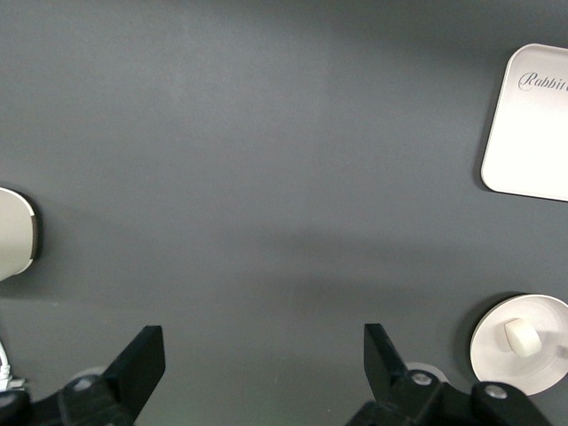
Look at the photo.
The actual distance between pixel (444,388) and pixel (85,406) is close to 10 cm.
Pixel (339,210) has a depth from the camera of 55 cm.
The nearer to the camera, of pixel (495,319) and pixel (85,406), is pixel (85,406).
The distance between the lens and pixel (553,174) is 55 cm.
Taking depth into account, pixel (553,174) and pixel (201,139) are 56 cm apart.
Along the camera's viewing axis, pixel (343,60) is 50 cm out.
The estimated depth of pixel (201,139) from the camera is 51 cm.
